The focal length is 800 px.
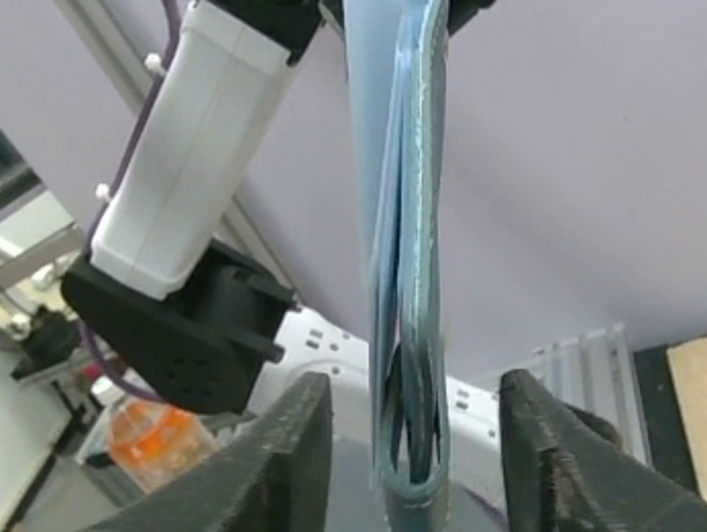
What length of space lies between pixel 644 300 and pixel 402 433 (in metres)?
0.71

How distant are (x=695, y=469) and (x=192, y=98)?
49.4 centimetres

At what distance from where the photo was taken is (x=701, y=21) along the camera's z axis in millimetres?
633

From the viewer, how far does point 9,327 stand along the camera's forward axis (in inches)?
69.08

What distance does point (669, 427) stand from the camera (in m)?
0.69

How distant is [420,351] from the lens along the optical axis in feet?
0.45

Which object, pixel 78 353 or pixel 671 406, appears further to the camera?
pixel 78 353

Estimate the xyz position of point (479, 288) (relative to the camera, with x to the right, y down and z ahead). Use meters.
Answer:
(0.132, 0.024, 0.824)

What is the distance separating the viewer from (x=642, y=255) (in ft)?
2.50

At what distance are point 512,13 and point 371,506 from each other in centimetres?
48.2

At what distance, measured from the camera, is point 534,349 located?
0.85m

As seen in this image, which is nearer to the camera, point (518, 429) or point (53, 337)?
point (518, 429)

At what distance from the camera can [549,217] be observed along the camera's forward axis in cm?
76.2

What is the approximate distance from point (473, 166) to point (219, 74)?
0.40 meters

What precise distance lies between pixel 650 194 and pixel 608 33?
157mm

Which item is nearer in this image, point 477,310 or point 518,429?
point 518,429

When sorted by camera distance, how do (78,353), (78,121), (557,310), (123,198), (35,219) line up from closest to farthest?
(123,198)
(557,310)
(78,121)
(35,219)
(78,353)

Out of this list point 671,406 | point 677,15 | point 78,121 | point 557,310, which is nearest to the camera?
point 677,15

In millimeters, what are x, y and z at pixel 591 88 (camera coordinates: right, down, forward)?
(207, -153, 684)

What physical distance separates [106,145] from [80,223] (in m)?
0.17

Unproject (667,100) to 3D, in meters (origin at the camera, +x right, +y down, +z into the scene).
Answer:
(0.270, -0.142, 0.674)

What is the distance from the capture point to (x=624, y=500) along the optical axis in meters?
0.08

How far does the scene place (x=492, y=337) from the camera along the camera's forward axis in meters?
0.86
